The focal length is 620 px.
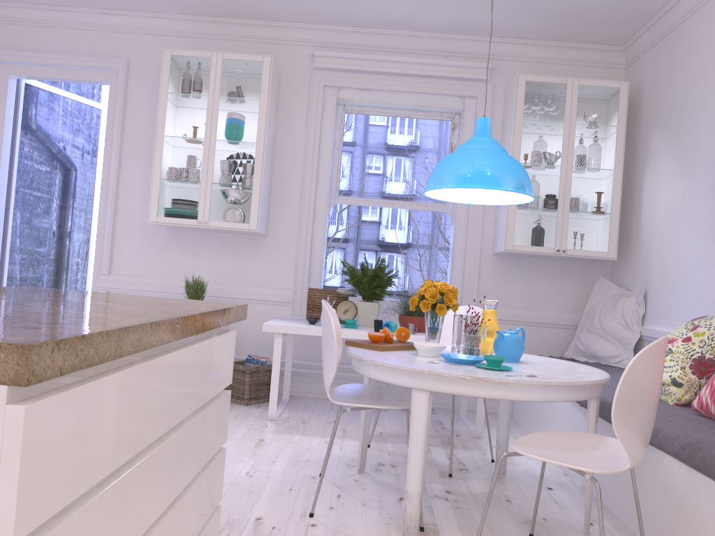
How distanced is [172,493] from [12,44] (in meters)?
5.04

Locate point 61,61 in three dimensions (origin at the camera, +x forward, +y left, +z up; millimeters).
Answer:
(4979, 2384, 1665)

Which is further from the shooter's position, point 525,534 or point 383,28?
point 383,28

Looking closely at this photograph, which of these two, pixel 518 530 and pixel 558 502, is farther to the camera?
pixel 558 502

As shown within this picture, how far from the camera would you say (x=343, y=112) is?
16.7ft

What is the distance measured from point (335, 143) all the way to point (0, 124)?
2.73 metres

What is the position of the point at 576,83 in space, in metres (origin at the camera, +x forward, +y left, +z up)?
(4.52, -1.60, 1.35)

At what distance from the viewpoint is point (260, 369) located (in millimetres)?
4435

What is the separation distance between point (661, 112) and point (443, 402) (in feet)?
8.58

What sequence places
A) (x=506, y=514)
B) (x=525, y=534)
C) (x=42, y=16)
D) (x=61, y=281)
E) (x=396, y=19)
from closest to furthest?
1. (x=525, y=534)
2. (x=506, y=514)
3. (x=396, y=19)
4. (x=42, y=16)
5. (x=61, y=281)

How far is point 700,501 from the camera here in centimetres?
206

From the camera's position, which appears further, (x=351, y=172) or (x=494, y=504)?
(x=351, y=172)

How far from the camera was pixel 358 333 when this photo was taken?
389 cm

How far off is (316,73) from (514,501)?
11.6ft

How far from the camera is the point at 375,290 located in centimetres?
428

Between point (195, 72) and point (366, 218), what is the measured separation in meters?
4.01

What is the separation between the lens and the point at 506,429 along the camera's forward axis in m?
3.19

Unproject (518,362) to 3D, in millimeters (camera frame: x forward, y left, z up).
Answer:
(2768, -719, -423)

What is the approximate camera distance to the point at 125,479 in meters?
0.95

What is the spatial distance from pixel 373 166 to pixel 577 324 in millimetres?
2056

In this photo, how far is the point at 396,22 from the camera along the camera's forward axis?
15.6 feet

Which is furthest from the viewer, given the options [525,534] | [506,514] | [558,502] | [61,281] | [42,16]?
[61,281]

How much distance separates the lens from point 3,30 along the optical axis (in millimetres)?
5015
